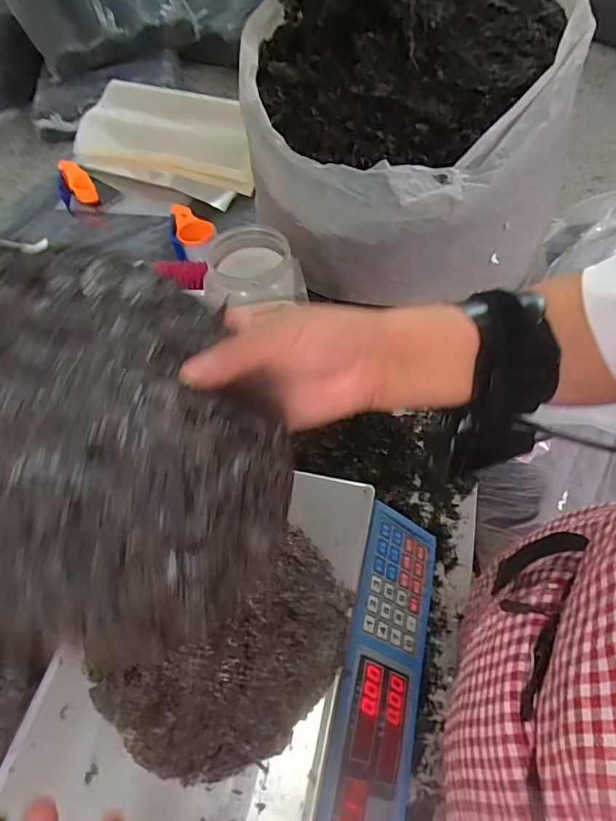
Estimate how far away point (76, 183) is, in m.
1.207
